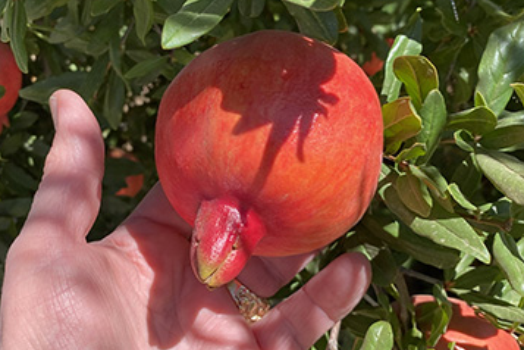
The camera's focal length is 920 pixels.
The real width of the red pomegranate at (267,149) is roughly 0.086 meters.
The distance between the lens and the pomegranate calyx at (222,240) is 0.348 meters.
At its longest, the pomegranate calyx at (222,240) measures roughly 0.034 meters.
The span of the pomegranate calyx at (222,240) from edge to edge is 0.024 meters.
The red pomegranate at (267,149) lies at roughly 0.337 meters from the camera.
